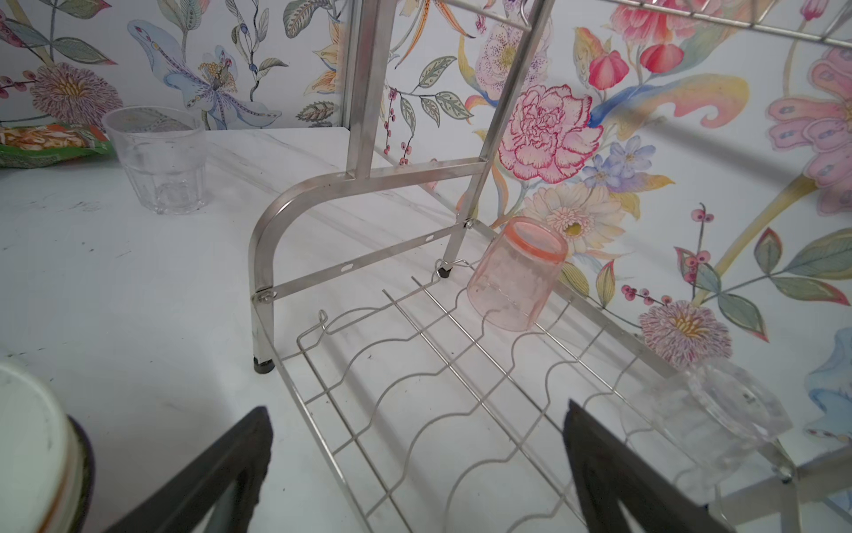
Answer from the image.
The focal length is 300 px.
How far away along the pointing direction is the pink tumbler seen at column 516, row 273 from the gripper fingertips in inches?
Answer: 5.9 in.
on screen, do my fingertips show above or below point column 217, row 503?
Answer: Above.
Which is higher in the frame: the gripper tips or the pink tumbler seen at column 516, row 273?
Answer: The pink tumbler seen at column 516, row 273.
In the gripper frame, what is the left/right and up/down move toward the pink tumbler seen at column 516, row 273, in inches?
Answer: 3.4 in to the right and 1.5 in down.
